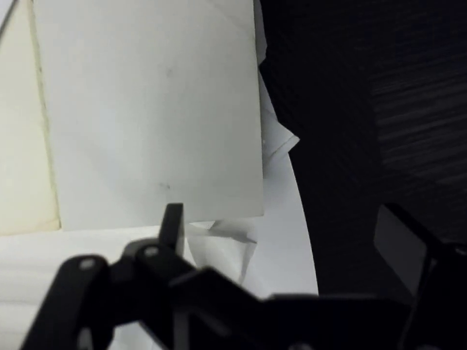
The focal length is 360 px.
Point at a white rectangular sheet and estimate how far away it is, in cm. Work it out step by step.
Location: (149, 61)
Edges: (47, 115), (259, 102)
Apparent size = sqrt((259 - 47)**2 + (115 - 102)**2) = 212 px
Actual size ~ 18.4 cm
Depth = focal length * actual size / apparent size = 360 * 18.4 / 212 = 31.2 cm
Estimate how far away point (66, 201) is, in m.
0.313
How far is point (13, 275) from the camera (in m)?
0.351
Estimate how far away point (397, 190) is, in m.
1.216
